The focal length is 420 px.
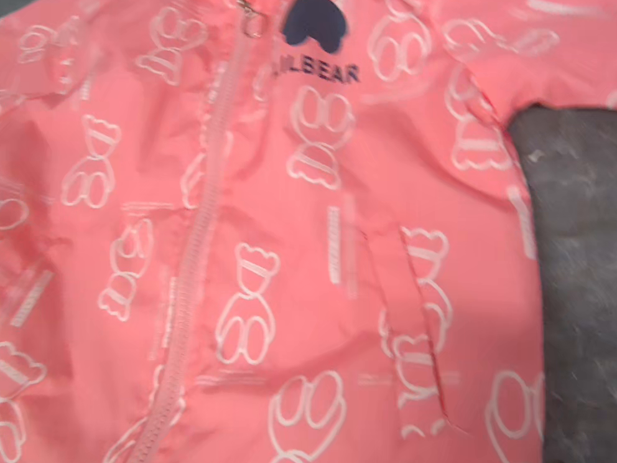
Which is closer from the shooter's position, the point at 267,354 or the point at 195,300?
the point at 267,354

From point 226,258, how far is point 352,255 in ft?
0.290

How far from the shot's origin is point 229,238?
285 mm

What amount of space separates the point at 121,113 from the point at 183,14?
0.314ft

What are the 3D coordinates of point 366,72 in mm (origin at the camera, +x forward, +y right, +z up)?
(283, 41, 97)

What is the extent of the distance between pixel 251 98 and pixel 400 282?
182 mm

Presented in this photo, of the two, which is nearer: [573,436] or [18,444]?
[573,436]

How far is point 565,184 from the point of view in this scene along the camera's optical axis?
0.709 feet

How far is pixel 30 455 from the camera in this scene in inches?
10.18

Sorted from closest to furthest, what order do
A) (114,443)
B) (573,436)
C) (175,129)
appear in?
(573,436) → (114,443) → (175,129)

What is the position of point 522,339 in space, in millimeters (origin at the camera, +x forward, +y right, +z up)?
(179, 100, -47)

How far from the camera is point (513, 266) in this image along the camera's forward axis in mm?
194

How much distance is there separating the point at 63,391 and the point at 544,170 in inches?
12.26

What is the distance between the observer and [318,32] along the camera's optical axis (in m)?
0.300

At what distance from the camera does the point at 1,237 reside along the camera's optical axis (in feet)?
1.076

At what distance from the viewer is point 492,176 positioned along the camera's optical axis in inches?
8.60

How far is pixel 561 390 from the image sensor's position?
0.586ft

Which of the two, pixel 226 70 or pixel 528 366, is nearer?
pixel 528 366

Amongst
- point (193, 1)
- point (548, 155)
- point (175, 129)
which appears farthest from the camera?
point (193, 1)

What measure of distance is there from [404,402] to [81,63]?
1.186 feet

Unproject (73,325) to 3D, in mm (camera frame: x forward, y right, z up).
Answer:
(295, -149, -59)

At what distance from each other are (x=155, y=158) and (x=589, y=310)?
29.8cm

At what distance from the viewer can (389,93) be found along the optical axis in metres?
0.271
